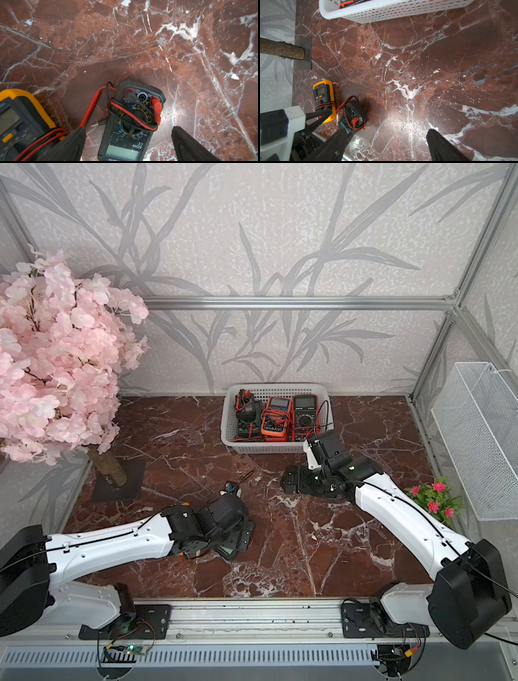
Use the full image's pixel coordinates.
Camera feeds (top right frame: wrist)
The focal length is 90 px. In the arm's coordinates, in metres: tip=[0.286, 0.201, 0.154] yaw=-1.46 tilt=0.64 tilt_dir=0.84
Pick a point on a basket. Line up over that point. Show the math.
Basket: at (385, 12)
Going straight down, the gripper lands at: (412, 102)
Offset right in the picture ≈ -0.050 m
Offset up in the picture ≈ 0.192 m
Picture right, in the arm's axes = (cos(yaw), sin(yaw)) = (cos(-1.46), sin(-1.46)) = (0.111, -0.994)
Picture up, in the arm's axes = (-sin(yaw), cos(yaw)) = (0.994, 0.111)
Move = offset right × picture right + offset up × picture up = -0.050 × (0.111, -0.994) + 0.192 × (0.994, 0.111) = (0.185, 0.071) m
New position = tip + move = (0.286, 0.201) + (0.185, 0.071) = (0.471, 0.272) m
Distance to move = √(0.185² + 0.071²) = 0.198 m
Lined up before the move (within 0.02 m)? 0.198 ≥ 0.02, so no
